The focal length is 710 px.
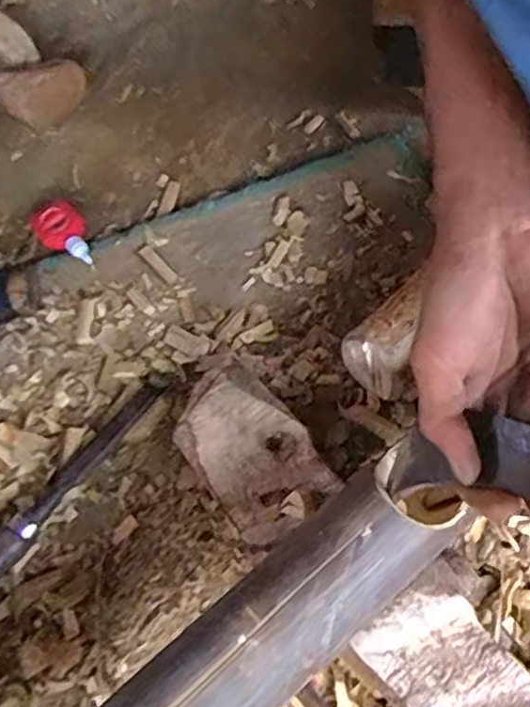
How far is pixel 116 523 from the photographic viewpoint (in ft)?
1.72

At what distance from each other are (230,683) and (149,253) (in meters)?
0.37

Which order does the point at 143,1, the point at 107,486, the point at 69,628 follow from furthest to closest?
the point at 143,1, the point at 107,486, the point at 69,628

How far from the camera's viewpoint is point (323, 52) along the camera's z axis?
0.72 m

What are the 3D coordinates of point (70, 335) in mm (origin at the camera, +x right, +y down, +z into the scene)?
(-152, -15, 600)

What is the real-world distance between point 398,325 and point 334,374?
7.7cm

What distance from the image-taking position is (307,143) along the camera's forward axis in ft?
2.21

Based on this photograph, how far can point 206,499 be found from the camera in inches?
20.37

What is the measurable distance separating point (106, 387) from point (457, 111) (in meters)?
0.34

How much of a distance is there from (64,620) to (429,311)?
324mm

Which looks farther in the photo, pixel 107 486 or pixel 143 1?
pixel 143 1

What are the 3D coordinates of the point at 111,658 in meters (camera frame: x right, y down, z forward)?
(-0.096, 0.197, 0.478)

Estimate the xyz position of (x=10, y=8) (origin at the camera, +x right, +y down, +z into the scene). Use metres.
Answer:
(-0.264, -0.365, 0.794)

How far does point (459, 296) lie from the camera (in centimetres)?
33.0

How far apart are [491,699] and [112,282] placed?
16.77 inches

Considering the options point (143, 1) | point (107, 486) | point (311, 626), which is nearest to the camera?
point (311, 626)

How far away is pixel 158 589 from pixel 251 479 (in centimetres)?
9.9

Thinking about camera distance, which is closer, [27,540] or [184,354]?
[27,540]

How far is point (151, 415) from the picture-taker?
553mm

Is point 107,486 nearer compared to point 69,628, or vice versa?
point 69,628

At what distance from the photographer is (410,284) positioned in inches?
20.45

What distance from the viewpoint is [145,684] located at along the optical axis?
37.4 cm

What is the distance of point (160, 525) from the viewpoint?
1.702 ft
